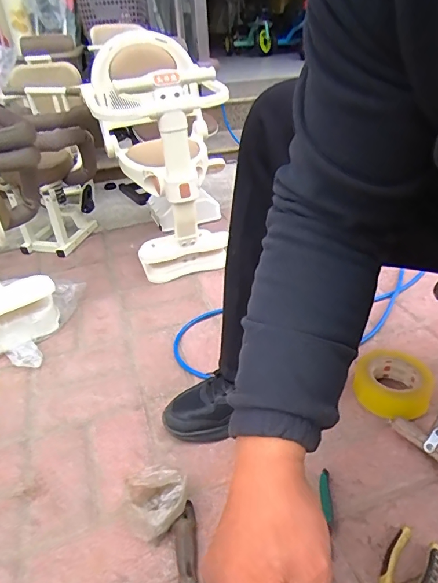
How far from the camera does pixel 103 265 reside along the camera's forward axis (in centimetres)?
120.7

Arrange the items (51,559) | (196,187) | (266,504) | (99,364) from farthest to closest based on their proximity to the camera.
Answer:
(196,187) > (99,364) > (51,559) > (266,504)

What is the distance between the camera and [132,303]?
1.048 m

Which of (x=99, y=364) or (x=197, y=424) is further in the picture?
(x=99, y=364)

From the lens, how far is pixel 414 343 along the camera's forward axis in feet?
2.771

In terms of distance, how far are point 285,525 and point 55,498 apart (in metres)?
0.482

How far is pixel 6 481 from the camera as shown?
66.3 centimetres

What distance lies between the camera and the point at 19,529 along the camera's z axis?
60.1cm

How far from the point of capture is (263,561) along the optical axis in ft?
0.876

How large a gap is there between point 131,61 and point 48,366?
67.7 cm

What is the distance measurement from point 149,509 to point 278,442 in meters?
0.351

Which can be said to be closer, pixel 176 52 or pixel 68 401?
pixel 68 401

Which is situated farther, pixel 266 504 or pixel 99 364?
pixel 99 364

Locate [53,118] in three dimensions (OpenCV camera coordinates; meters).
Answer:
(-0.374, -0.391, 0.963)

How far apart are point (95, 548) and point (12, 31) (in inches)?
64.31

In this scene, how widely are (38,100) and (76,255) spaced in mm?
419

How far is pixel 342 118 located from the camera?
0.294m

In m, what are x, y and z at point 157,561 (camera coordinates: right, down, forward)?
(-0.080, 0.352, 0.554)

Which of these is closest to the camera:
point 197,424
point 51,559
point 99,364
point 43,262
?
point 51,559

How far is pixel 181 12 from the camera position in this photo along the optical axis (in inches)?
62.72

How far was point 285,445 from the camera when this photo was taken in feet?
1.004

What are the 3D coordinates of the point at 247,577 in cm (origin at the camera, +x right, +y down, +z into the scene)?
(1.8, 17.8, 26.5)

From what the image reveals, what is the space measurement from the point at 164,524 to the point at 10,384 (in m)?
0.464
